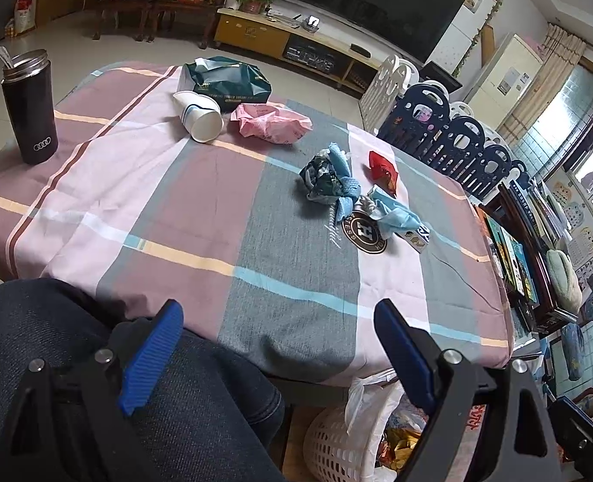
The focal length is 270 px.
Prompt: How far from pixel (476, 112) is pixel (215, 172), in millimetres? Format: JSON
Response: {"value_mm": 2885}

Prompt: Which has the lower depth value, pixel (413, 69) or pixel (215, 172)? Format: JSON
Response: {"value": "pixel (215, 172)"}

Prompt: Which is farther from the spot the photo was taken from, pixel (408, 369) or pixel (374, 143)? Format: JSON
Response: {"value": "pixel (374, 143)"}

